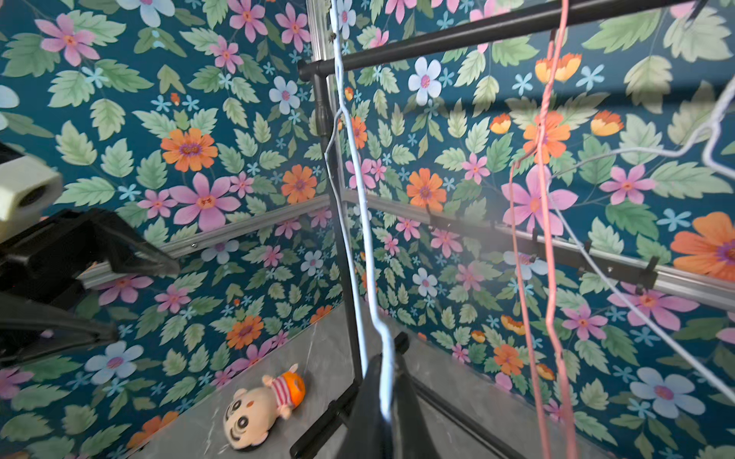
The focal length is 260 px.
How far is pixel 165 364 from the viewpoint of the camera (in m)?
0.646

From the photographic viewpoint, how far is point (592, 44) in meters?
0.374

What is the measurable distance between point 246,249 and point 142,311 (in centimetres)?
24.9

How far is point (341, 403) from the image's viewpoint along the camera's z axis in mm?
598

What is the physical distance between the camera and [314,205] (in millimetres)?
828

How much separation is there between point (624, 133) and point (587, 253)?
184 mm

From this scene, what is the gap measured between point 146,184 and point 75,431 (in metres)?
0.517

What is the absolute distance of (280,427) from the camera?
0.599m

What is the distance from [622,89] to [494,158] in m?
0.200

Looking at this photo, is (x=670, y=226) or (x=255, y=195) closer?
(x=670, y=226)

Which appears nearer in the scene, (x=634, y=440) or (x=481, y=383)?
(x=634, y=440)

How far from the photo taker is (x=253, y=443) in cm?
53.7

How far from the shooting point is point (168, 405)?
0.671 metres

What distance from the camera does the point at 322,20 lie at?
70.1 centimetres

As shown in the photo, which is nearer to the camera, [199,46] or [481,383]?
[199,46]

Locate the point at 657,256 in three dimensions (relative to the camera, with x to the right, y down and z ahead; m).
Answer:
(0.428, 0.048, 0.397)

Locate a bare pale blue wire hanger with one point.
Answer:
(363, 199)

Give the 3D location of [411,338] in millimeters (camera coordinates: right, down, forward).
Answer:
(100, 336, 810)
